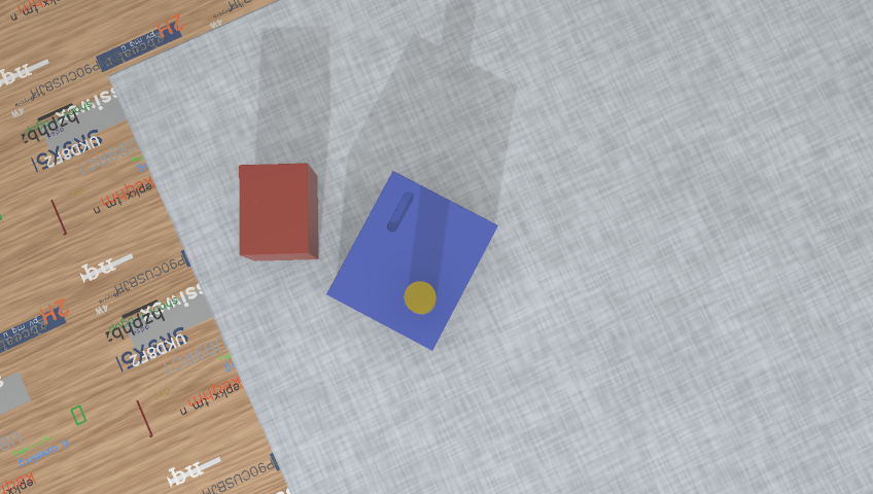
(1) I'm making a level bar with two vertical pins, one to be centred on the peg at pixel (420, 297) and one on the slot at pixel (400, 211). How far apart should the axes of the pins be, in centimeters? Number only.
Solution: 6.5
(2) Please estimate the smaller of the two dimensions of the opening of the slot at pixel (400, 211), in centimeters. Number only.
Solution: 0.8
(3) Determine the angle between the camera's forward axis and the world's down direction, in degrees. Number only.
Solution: 5
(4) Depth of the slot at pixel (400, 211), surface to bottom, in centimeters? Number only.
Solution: 0.3
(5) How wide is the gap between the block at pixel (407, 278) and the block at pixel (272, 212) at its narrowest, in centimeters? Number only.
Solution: 2.5
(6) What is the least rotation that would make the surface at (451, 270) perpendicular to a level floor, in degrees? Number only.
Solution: 90
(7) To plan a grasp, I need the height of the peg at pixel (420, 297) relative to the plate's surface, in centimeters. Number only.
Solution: 4.8
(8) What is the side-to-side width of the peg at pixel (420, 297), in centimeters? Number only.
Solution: 2.1
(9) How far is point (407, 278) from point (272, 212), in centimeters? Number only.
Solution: 10.9
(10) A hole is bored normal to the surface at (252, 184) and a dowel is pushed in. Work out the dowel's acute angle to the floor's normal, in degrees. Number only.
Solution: 0
